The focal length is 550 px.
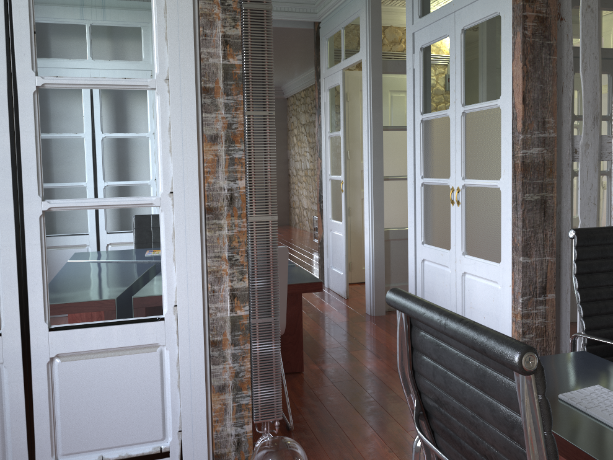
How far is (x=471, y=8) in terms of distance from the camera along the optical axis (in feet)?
9.98

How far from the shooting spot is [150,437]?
2.12 metres

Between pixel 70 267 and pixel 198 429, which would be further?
pixel 198 429

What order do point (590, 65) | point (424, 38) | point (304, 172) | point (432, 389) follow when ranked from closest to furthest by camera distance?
1. point (432, 389)
2. point (590, 65)
3. point (424, 38)
4. point (304, 172)

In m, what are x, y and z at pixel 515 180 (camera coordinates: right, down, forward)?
(0.90, -0.22, 2.37)

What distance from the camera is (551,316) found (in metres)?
2.44

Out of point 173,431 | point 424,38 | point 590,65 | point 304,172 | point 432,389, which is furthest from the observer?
point 304,172

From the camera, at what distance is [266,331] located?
2.15 m

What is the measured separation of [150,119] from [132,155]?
150mm

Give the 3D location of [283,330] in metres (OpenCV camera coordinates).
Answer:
(-0.11, 0.49, 2.69)

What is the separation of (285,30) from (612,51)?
3.85 m

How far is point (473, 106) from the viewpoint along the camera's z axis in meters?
3.10

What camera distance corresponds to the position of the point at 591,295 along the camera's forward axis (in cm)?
207

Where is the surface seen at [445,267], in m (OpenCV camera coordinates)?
(0.89, 0.24, 3.54)

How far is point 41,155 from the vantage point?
191 centimetres

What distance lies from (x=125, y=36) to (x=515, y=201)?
1714mm

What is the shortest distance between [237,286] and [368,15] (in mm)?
3136

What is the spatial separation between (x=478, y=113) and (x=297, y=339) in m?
1.73

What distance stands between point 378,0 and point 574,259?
3114mm

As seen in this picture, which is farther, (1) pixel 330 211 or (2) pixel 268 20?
(1) pixel 330 211

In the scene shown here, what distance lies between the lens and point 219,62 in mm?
2010

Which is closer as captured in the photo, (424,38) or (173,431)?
(173,431)

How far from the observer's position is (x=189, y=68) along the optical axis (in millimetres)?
1994
